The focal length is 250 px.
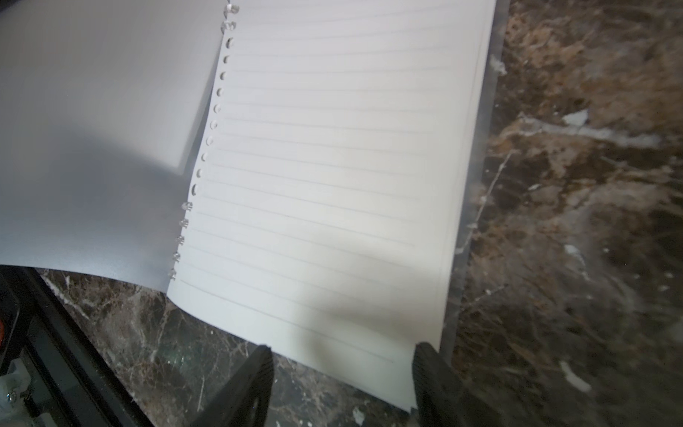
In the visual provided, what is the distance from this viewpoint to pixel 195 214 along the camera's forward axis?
0.508 ft

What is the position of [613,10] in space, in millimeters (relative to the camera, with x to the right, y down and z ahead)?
(101, -71, 92)

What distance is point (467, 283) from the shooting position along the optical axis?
0.099 meters

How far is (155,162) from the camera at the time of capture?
17.2 centimetres

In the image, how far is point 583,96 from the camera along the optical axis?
0.092 metres

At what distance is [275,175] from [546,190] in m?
0.119

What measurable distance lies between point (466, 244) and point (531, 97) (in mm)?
60

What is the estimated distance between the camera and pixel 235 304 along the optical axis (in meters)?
0.138

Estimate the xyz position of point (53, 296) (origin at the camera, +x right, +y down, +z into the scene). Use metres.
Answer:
(-0.255, 0.068, 0.220)

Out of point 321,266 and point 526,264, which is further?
point 321,266

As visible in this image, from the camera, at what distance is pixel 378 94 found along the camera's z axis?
0.117 m

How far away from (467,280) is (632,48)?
0.319 feet

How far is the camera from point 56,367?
0.200m

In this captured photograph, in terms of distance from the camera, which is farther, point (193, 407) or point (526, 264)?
point (193, 407)

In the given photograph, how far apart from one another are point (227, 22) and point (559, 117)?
186 millimetres

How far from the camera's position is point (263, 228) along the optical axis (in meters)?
0.133

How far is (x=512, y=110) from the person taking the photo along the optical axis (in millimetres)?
101

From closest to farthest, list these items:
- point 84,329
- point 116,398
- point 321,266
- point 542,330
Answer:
point 542,330 < point 321,266 < point 116,398 < point 84,329

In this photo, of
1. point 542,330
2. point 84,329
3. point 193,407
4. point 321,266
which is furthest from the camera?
point 84,329

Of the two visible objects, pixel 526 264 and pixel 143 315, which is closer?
pixel 526 264

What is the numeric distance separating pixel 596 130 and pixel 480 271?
63 mm

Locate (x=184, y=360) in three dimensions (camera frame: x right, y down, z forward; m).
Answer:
(-0.096, 0.083, 0.151)

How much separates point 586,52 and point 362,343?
140mm
